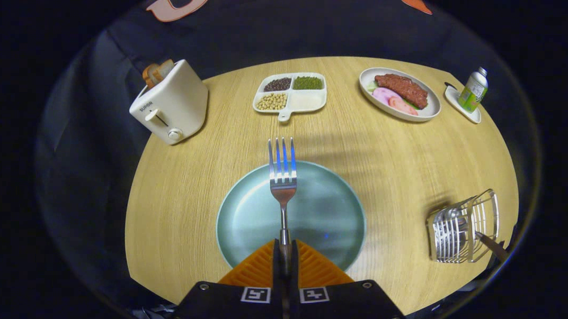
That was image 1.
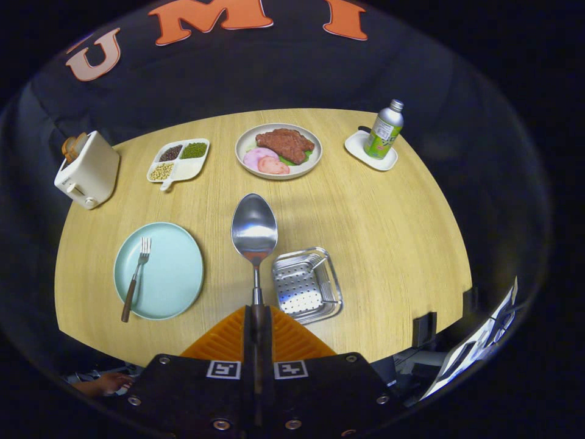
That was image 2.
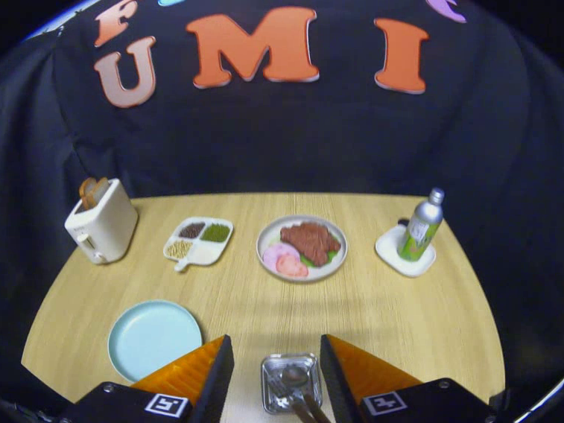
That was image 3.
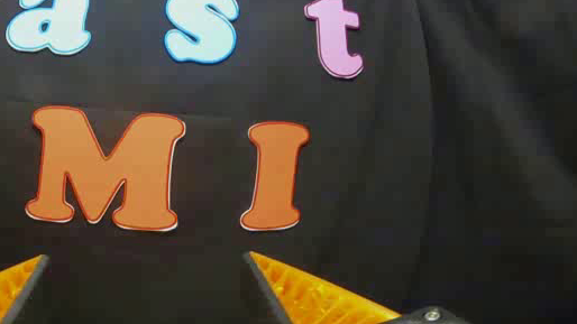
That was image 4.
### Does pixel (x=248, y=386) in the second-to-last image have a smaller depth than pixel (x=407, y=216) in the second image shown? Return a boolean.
True

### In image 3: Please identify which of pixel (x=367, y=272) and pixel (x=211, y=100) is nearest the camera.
Pixel (x=367, y=272)

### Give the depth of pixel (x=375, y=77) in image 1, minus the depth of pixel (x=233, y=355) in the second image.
263 mm

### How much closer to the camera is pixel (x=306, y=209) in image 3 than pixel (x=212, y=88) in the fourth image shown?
145 mm

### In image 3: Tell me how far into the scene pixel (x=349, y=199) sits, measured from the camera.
739 mm

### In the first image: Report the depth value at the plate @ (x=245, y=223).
240 mm

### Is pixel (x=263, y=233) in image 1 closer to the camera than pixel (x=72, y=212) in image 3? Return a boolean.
True

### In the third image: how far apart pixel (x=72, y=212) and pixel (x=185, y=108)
485 mm

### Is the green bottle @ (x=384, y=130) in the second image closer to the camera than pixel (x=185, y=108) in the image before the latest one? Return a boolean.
True

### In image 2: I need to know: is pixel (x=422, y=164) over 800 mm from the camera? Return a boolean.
False

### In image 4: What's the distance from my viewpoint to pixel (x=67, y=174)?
712 mm

